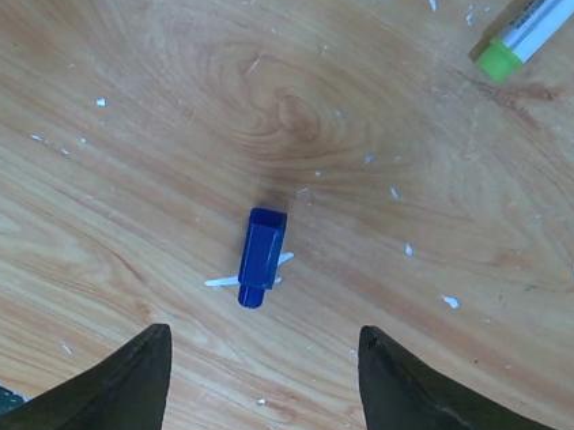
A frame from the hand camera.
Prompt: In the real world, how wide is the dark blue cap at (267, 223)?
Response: 12 millimetres.

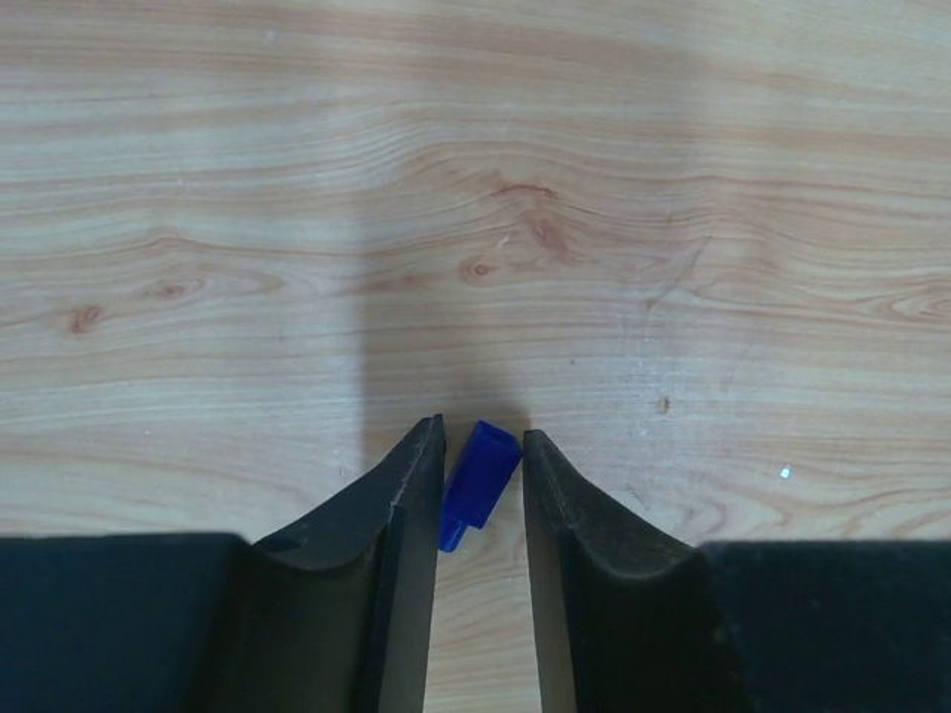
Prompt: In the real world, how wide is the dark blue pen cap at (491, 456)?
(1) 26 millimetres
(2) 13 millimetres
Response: 2

